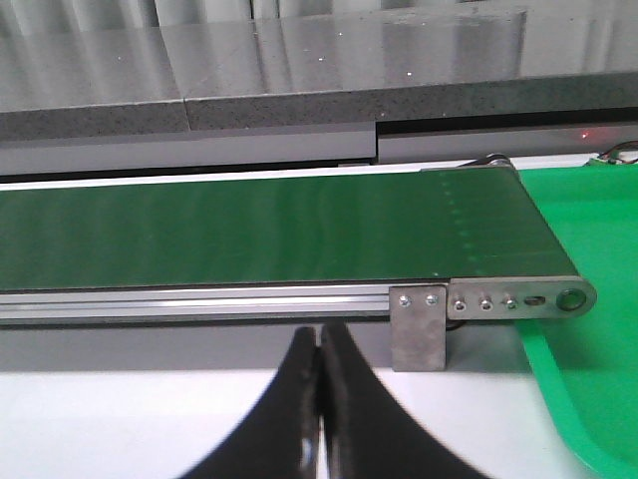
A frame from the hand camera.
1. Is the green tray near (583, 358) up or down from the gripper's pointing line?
down
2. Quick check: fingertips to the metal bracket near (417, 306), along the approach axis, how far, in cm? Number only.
15.5
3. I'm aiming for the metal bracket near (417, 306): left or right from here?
right
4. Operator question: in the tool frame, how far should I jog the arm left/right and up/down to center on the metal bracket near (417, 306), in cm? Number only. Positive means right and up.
[5.7, -7.3]
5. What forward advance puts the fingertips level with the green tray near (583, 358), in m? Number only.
0.156
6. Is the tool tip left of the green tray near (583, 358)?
yes
